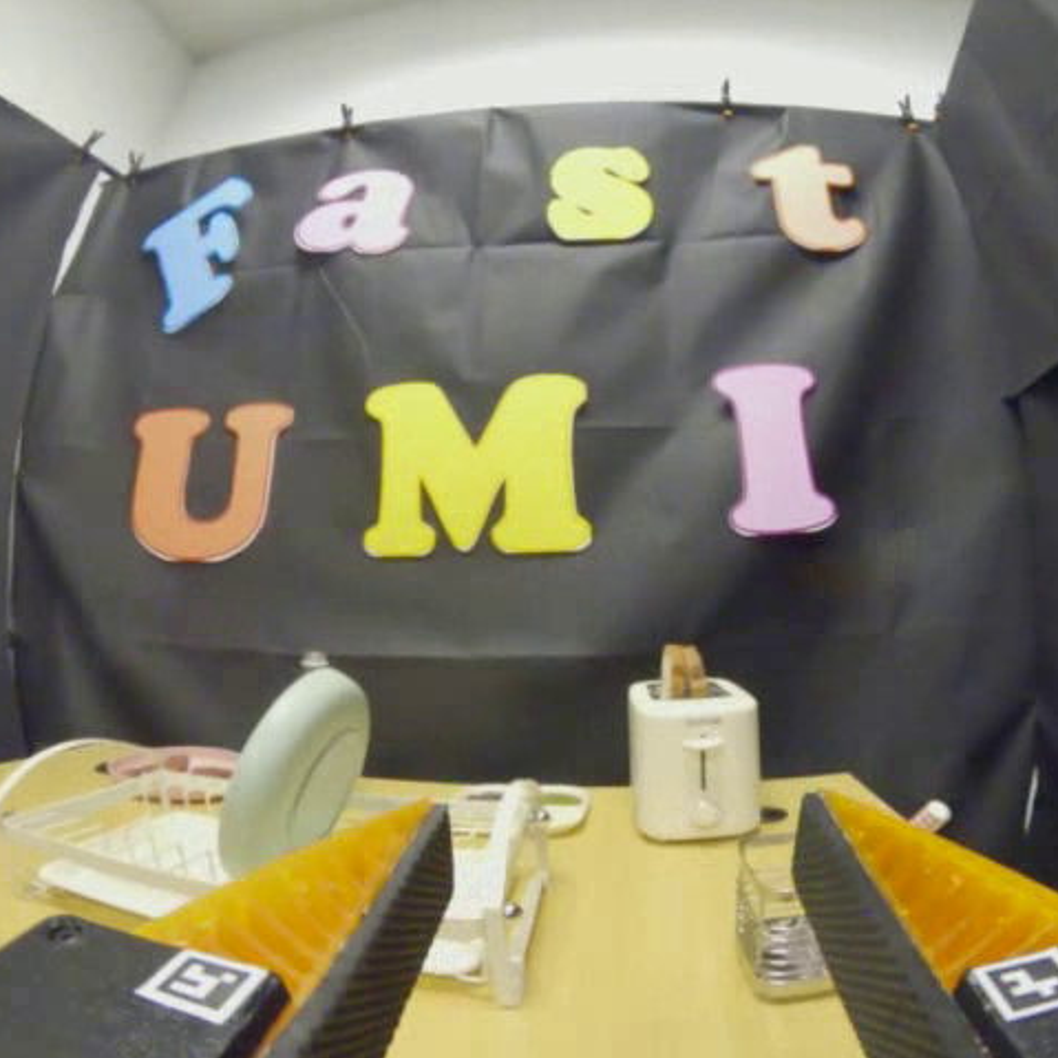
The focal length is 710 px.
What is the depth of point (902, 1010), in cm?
7.1
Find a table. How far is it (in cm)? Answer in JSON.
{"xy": [612, 1041], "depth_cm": 27.3}
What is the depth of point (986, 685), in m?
0.987
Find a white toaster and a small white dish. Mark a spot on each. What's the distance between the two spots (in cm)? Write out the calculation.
White toaster: at (694, 756), depth: about 63.9 cm
Small white dish: at (566, 811), depth: about 71.5 cm
Gap in the image plane: about 16.7 cm
Depth gap = 71.5 - 63.9 = 7.6 cm
Total distance = sqrt(gap in the image plane^2 + depth gap^2) = sqrt(16.7^2 + 7.6^2) = 18.3 cm
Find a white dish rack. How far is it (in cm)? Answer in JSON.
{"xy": [127, 844], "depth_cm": 43.1}
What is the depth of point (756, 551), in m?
1.056
